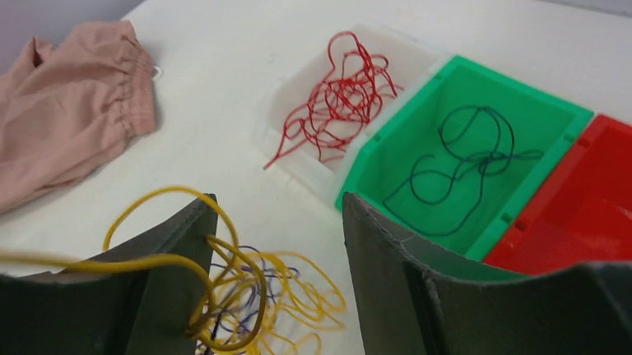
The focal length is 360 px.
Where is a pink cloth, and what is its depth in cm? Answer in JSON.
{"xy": [39, 122], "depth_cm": 45.0}
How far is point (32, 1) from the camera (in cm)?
56.2
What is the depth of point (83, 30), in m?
0.49
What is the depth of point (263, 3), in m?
0.58
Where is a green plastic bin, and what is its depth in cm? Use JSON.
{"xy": [482, 198], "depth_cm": 32.8}
